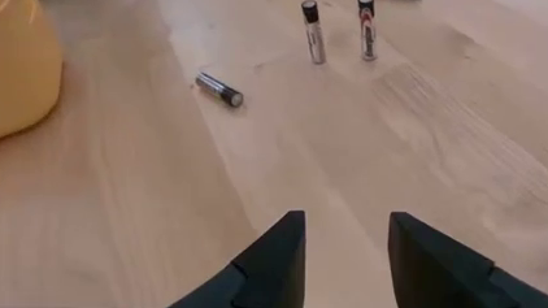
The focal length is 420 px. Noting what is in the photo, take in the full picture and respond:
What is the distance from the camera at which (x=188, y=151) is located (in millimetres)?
261

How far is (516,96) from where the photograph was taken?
23.0 cm

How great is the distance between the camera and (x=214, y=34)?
1.170 ft

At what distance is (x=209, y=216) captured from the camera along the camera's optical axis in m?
0.221

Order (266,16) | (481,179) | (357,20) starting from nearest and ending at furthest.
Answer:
1. (481,179)
2. (357,20)
3. (266,16)

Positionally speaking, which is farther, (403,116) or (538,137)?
(403,116)

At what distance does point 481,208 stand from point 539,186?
3.1 centimetres

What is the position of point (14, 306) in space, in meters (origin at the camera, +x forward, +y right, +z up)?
(0.210, -0.123, -0.072)

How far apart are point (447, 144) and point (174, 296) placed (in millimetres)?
155

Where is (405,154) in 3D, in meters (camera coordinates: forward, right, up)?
(0.220, 0.071, 0.000)

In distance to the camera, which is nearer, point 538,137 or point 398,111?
point 538,137

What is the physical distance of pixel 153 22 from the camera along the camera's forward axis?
15.61 inches

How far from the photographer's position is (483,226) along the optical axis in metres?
0.180

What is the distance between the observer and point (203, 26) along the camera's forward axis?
37.0 cm

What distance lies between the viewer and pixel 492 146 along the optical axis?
210mm

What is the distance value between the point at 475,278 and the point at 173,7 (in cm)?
40.4

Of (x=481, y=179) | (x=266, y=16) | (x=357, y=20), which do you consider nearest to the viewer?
(x=481, y=179)

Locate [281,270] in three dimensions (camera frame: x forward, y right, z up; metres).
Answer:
(0.072, 0.001, -0.020)

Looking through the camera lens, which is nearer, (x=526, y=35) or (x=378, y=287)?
(x=378, y=287)

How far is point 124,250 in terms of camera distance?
219 mm

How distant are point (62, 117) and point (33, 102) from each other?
21 millimetres

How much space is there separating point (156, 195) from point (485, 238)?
170mm

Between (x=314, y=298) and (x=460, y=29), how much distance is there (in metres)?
0.220
